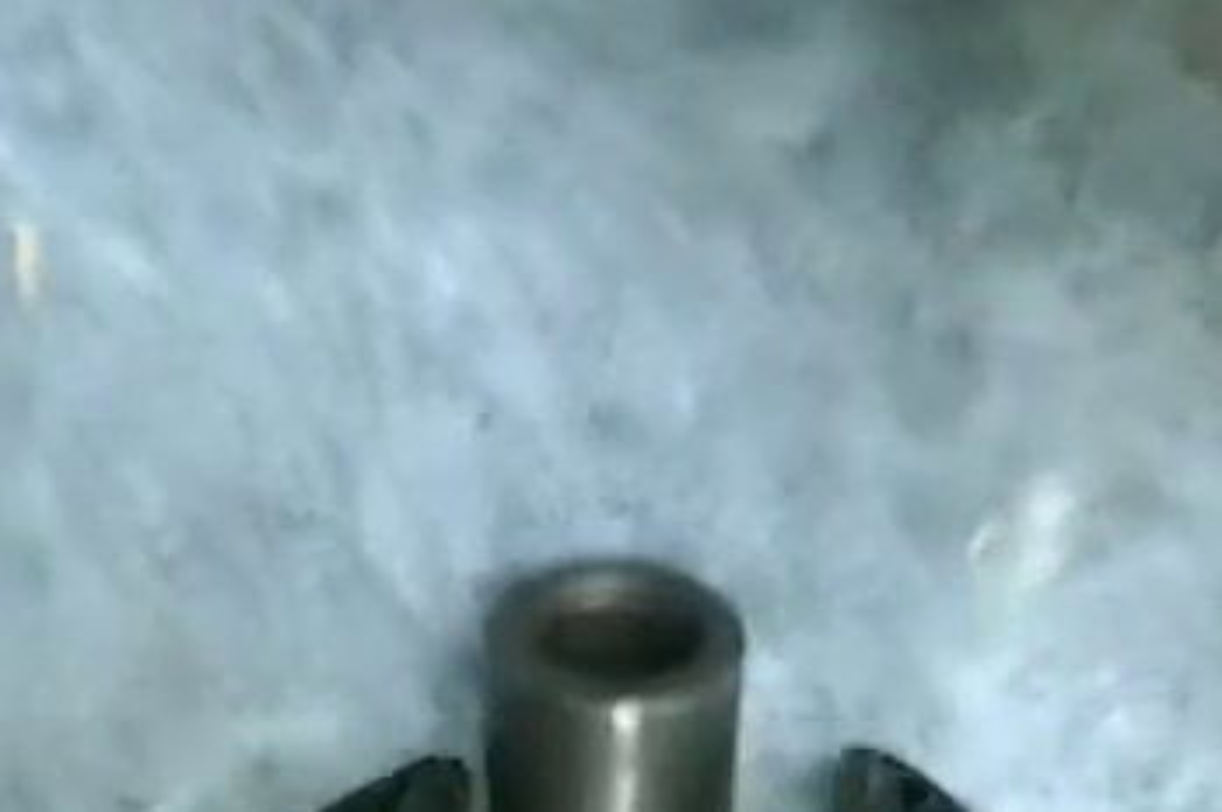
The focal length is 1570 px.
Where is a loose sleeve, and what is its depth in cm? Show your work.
Location: (611, 796)
Edges: (488, 803), (733, 803)
Size in pixels = 733 − 488 = 245 px
Physical size ≈ 1.7 cm
Distance = focal length × physical size ÷ size in pixels = 1570 × 1.7 ÷ 245 = 10.9 cm
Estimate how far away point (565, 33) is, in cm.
9.3
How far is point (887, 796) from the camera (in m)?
0.114
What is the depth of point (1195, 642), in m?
0.115
